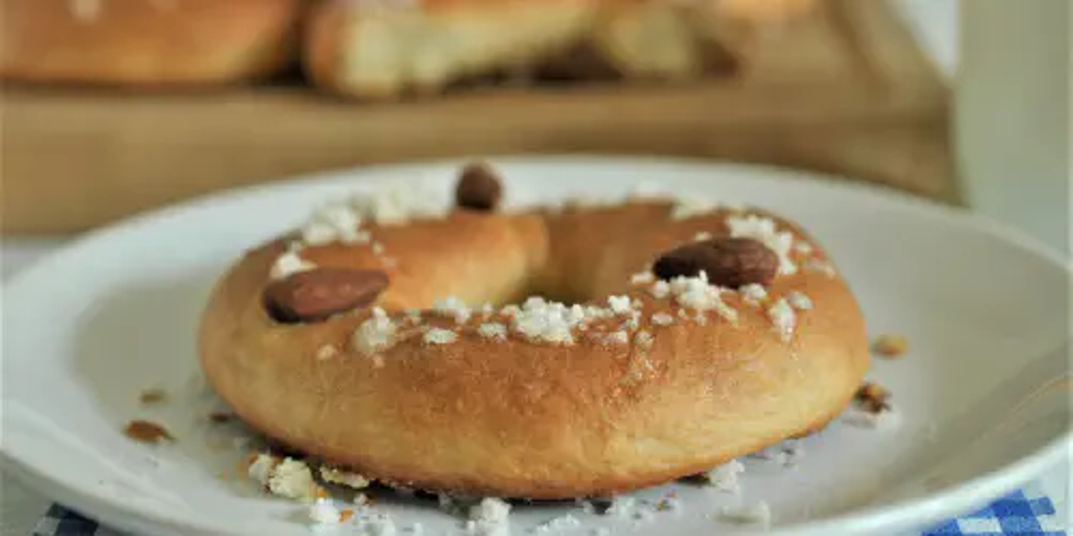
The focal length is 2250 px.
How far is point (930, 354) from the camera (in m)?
0.45
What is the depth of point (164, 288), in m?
0.48
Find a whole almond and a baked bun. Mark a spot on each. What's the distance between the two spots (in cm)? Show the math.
Whole almond: pixel (722, 262), depth ≈ 40.8 cm
Baked bun: pixel (535, 367), depth ≈ 38.1 cm
Gap in the image plane ≈ 3.8 cm
Depth gap = 40.8 − 38.1 = 2.7 cm
Straight-line distance = √(gap in the image plane² + depth gap²) = √(3.8² + 2.7²) = 4.7 cm
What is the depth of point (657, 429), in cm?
37.7
